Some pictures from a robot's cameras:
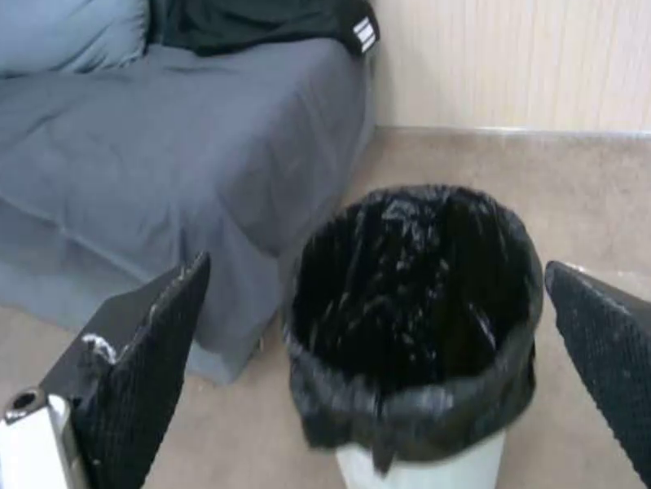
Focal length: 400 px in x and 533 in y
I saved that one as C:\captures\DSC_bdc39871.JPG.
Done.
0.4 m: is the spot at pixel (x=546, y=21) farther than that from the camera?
Yes.
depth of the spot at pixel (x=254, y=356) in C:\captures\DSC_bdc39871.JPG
0.725 m.
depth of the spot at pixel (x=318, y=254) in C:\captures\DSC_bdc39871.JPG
0.455 m.
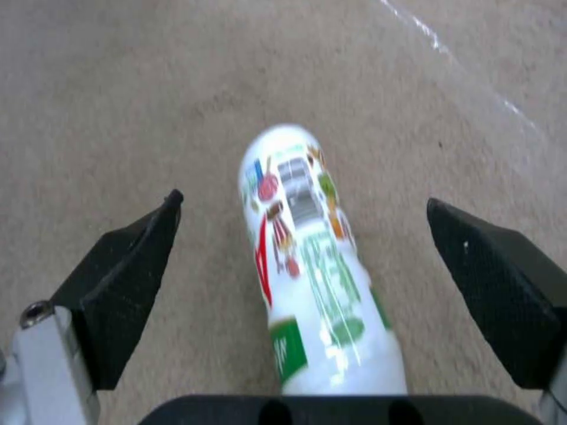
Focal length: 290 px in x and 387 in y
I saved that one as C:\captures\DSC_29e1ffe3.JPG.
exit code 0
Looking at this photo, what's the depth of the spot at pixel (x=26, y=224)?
0.196 m.
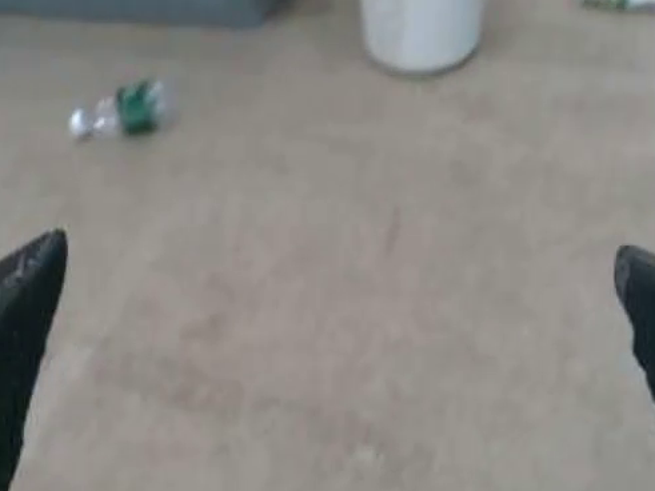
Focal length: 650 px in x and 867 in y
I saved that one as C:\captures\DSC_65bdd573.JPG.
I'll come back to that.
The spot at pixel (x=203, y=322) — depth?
0.791 m.
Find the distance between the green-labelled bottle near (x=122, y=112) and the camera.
1.048 m.
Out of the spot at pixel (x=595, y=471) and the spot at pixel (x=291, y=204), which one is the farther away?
The spot at pixel (x=291, y=204).
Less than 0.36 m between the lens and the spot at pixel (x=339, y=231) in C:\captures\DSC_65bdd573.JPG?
No.
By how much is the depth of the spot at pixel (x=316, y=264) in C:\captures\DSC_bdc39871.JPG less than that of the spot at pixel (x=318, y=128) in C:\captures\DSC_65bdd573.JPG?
0.593 m.
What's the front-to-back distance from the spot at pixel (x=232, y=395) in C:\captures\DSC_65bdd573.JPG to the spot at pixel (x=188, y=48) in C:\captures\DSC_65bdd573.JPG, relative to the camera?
0.565 m.
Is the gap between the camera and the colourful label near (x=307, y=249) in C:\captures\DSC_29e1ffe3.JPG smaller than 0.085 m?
No.
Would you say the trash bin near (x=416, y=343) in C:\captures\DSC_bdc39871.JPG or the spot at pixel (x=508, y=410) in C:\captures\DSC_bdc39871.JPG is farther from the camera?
The trash bin near (x=416, y=343) in C:\captures\DSC_bdc39871.JPG.
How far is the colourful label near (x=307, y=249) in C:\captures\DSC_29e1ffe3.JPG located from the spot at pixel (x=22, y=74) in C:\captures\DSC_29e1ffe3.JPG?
0.293 m.
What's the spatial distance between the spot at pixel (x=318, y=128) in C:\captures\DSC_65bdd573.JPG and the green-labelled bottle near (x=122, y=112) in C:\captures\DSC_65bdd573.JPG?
0.321 m.
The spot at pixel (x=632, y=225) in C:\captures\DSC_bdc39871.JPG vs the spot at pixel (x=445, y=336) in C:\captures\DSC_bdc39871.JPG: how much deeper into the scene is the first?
0.221 m.
